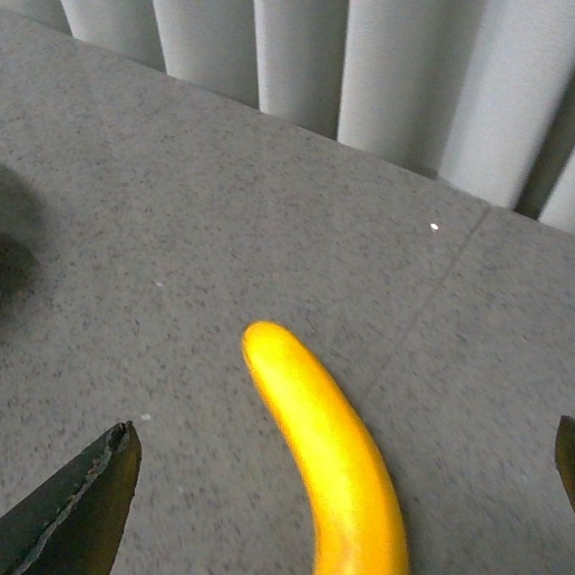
To get the tool pointing straight at the banana at <360, 569>, which way do I go and by how much? Roughly is fine. Answer in a sentence.
Answer:
In the plane perpendicular to the gripper's axis, the tool must move to align with the banana at <360, 569> by 2 centimeters to the right and 11 centimeters down.
